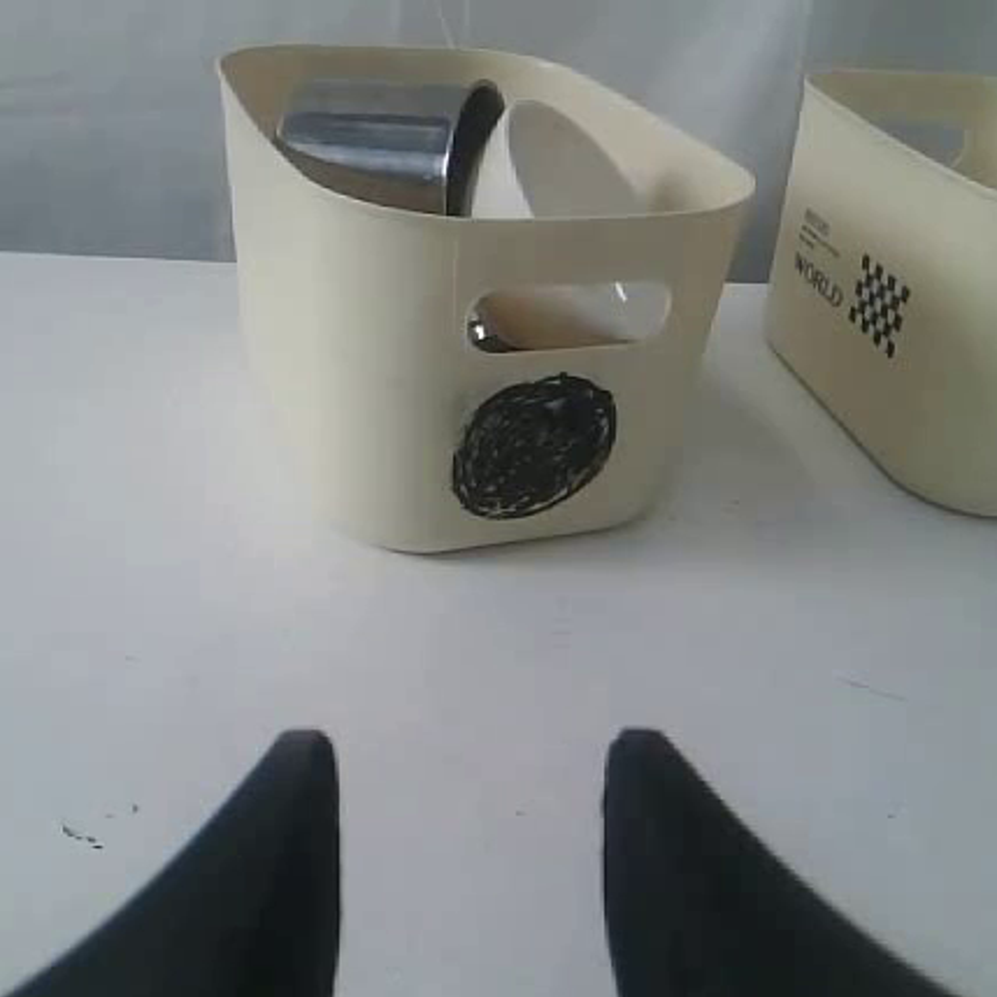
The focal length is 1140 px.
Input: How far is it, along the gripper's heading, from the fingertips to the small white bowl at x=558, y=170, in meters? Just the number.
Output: 0.345
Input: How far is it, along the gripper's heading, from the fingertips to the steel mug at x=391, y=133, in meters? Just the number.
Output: 0.342
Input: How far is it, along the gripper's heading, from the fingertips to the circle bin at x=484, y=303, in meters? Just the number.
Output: 0.311
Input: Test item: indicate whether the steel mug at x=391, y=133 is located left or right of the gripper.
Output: left
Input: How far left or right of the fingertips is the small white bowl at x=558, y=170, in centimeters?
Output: right by 3.6
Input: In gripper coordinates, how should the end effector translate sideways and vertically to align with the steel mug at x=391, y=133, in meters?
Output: left by 0.026 / up by 0.052
